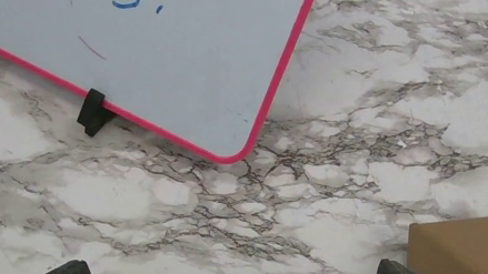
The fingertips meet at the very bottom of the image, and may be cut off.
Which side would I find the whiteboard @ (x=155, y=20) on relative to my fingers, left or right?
left
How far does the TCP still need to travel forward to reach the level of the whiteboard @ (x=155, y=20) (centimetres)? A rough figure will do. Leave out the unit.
26
